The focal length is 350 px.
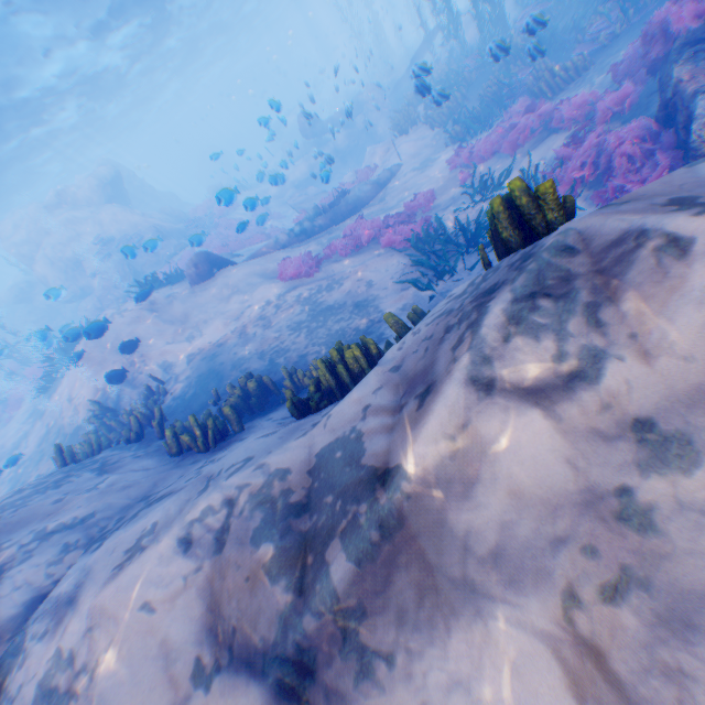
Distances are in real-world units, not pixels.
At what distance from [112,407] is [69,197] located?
2384 centimetres

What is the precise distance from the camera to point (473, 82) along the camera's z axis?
1552 centimetres

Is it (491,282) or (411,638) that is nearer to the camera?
(411,638)

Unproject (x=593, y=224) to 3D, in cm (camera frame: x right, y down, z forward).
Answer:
(137, -73, 201)

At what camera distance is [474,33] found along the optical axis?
2147cm

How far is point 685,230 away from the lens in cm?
167

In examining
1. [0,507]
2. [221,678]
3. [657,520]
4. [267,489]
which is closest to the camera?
[657,520]

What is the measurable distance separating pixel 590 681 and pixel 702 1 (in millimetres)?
9877

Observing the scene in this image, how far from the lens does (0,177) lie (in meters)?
28.6

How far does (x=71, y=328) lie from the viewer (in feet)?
36.8

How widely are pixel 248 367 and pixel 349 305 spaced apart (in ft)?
10.2

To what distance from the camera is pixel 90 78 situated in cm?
2473

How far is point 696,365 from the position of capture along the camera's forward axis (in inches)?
61.0

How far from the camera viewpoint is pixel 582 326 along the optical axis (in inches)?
70.5

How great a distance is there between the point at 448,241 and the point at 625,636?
839cm

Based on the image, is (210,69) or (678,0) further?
(210,69)

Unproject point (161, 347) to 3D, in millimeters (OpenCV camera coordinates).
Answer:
(-6074, -158, 11203)

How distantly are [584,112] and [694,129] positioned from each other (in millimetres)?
4407

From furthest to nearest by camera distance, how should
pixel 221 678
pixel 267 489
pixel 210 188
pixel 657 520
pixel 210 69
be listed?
pixel 210 69, pixel 210 188, pixel 267 489, pixel 221 678, pixel 657 520

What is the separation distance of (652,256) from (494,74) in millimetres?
16792

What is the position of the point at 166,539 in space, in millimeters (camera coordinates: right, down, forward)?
(-1451, 1460, 2756)

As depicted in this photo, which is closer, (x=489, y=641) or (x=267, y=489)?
(x=489, y=641)

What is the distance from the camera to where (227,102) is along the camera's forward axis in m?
60.3
